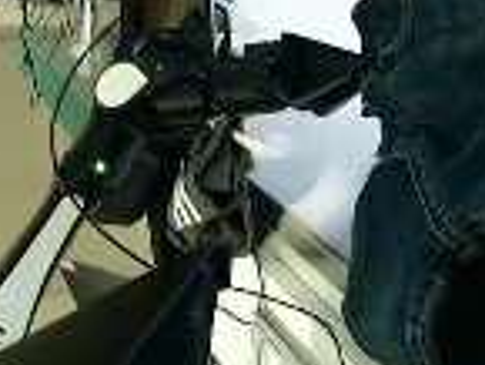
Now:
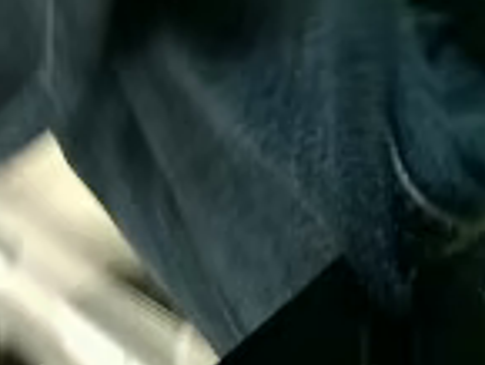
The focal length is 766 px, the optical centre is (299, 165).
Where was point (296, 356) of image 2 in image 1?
on the gripper
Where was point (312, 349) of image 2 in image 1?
on the gripper
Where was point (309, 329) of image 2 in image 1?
on the gripper
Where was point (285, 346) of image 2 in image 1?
on the gripper
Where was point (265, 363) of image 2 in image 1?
on the gripper
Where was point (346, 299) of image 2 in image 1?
on the gripper
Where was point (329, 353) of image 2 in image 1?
on the gripper
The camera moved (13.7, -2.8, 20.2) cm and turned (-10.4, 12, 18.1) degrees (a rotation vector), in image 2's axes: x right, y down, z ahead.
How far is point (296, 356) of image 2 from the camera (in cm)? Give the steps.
Same point in image 1: it moves with the camera, so can't triangulate
Estimated depth ≈ 11.0 cm
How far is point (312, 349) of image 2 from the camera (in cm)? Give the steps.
Same point in image 1: it moves with the camera, so can't triangulate
Estimated depth ≈ 11.2 cm
